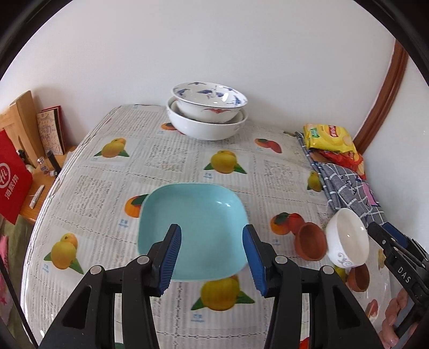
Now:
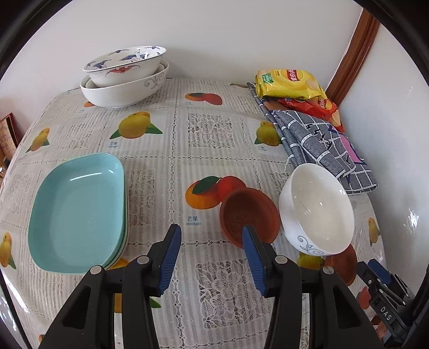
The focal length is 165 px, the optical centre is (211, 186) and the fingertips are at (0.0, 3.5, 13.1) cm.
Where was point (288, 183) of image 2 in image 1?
[332, 221]
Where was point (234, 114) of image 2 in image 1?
[292, 163]
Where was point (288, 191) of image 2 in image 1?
[332, 227]
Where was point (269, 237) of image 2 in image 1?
[319, 257]
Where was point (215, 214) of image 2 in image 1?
[288, 239]
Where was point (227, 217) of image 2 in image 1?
[301, 242]
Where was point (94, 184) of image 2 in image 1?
[210, 211]
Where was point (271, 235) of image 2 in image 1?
[321, 255]
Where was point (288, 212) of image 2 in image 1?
[333, 239]
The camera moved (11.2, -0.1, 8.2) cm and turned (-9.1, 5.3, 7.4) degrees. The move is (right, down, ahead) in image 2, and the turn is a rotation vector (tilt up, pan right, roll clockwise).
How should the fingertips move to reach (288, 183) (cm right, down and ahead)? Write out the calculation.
In image 1: (332, 221)
Lens distortion: too large to triangulate
Depth by eye ≈ 17.0 cm
Right of the camera ≈ 8.5 cm
Down from the camera ≈ -0.4 cm
Offset = (right, down, depth) - fingertips = (8.5, -0.4, 17.0) - (0.0, 3.5, 13.1) = (8.5, -3.9, 3.9) cm
If I closed now, would that point be between the fingertips? no
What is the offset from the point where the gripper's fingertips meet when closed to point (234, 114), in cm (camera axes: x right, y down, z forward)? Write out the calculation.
In image 1: (292, 163)
Lens distortion: too large to triangulate
Depth by eye ≈ 29.7 cm
Right of the camera ≈ 4.4 cm
Down from the camera ≈ -14.1 cm
Offset = (right, down, depth) - fingertips = (4.4, -14.1, 29.7) - (0.0, 3.5, 13.1) = (4.4, -17.6, 16.6) cm
If I closed now, would that point be between the fingertips? no
